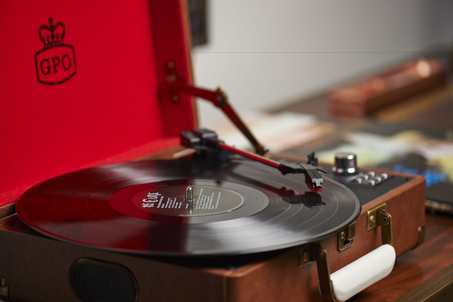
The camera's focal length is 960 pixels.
The maximum extent of the black vinyl record @ (182,223) is roughly 28.7 centimetres.
The camera is separated from the white carry handle @ (363,272) by 81.2 centimetres.
